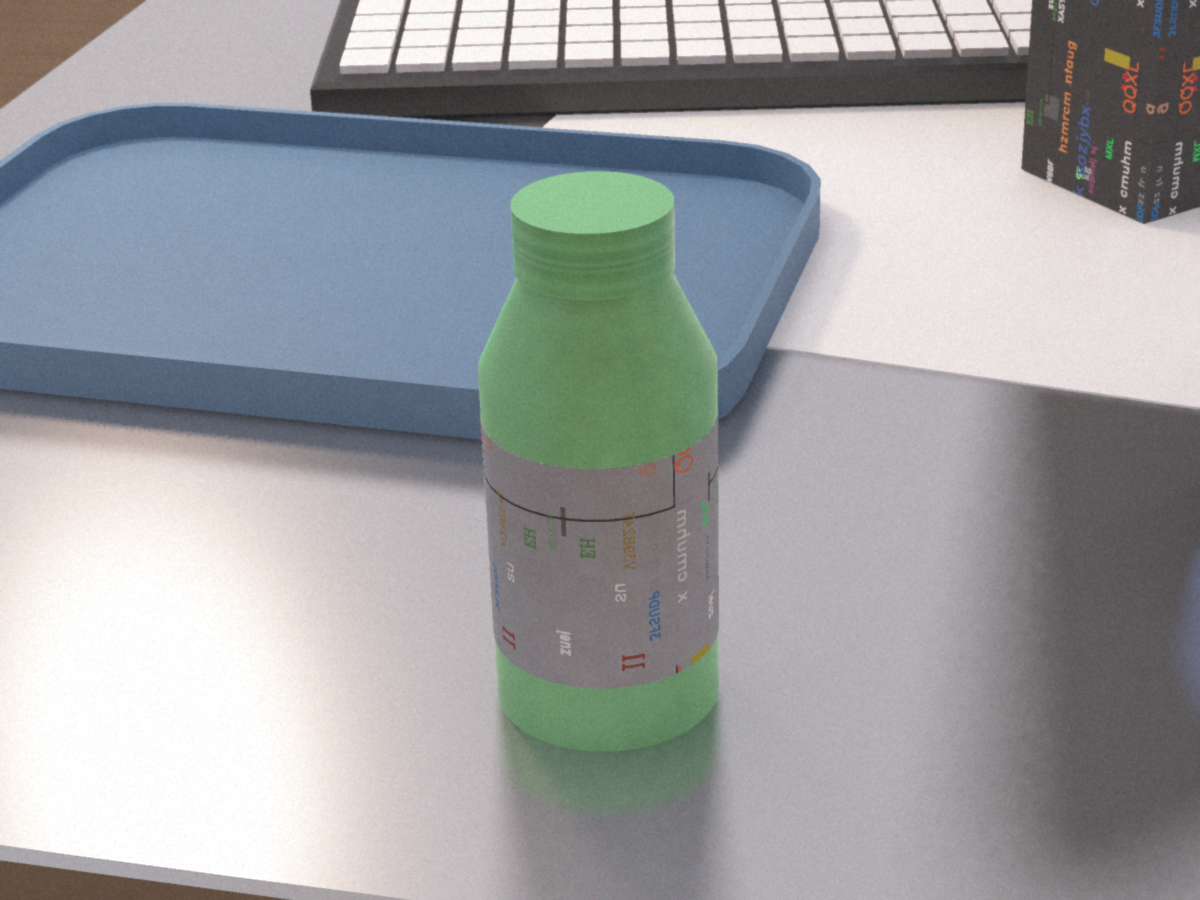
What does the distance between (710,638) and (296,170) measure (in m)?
0.32

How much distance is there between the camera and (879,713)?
453 millimetres

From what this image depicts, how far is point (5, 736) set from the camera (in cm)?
45.4

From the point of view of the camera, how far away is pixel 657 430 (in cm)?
41.3

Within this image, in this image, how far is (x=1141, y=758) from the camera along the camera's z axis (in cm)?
43.7

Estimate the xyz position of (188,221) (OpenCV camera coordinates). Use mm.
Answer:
(-124, -69, 681)

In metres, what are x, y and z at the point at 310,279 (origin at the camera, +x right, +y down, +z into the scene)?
(-0.082, -0.048, 0.640)

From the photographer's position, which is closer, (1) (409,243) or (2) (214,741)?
(2) (214,741)

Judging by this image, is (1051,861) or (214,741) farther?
(214,741)

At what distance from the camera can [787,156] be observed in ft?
2.24

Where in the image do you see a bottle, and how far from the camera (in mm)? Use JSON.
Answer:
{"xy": [601, 472], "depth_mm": 414}

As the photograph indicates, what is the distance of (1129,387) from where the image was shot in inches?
22.57

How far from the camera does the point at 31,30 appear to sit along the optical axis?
337.0 centimetres

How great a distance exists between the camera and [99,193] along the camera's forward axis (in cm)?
70.3

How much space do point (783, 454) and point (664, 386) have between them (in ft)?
0.47

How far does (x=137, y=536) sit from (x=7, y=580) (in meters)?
0.03

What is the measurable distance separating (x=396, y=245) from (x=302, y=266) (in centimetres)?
2.9

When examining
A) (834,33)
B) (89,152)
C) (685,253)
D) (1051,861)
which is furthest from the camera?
(834,33)
